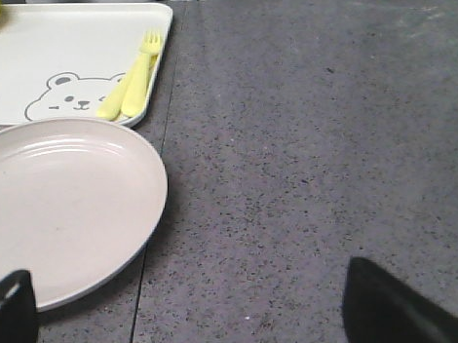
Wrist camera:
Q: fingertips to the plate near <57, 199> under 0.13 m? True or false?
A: False.
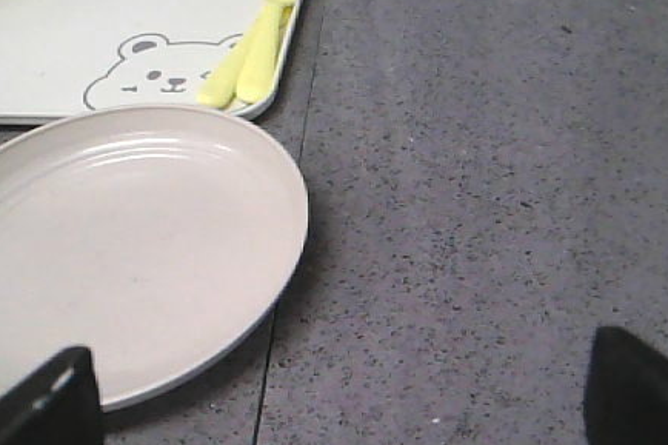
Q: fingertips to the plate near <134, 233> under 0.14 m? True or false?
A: False.
